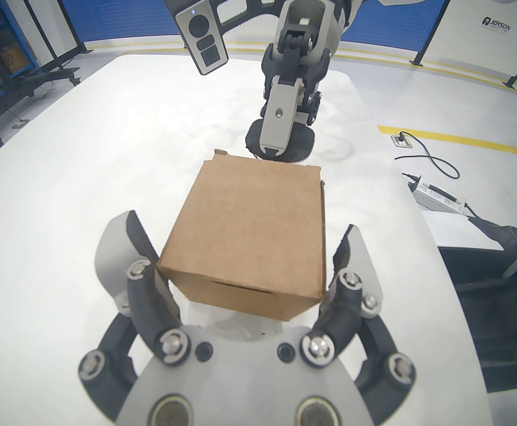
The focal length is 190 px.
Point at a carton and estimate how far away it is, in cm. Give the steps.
Position in the image: (250, 226)
Endpoints: (175, 223), (324, 247)
Size in pixels = sqrt((324 - 175)**2 + (247 - 223)**2) = 151 px
Physical size ~ 8.0 cm
Depth = focal length * physical size / size in pixels = 190 * 8.0 / 151 = 10.1 cm
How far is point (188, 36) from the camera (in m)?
0.16
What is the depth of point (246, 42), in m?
2.32
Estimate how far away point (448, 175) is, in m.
1.11
